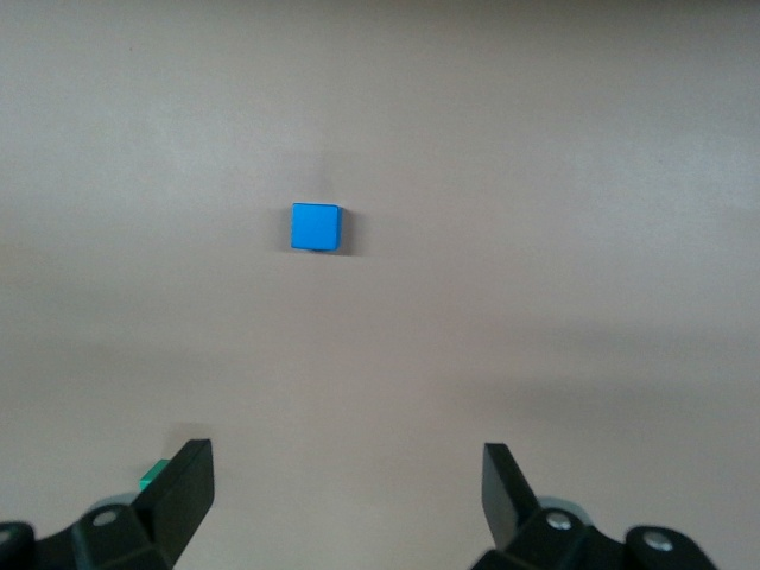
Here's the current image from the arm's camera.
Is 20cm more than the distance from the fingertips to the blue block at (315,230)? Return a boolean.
False
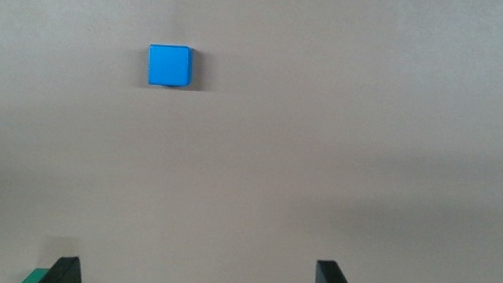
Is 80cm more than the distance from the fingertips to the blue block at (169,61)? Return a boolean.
True
